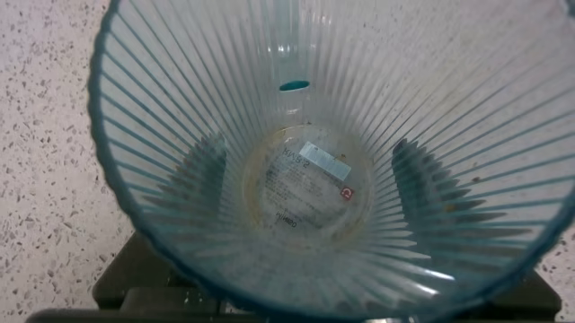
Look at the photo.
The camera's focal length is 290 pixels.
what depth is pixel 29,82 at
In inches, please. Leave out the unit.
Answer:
7.6
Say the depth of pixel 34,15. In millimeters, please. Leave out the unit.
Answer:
210
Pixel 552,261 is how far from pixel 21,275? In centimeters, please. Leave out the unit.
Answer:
27.2
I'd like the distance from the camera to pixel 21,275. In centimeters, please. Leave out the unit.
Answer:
15.5
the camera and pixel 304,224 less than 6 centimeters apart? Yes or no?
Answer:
No.
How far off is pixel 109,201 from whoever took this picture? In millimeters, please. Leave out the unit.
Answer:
164
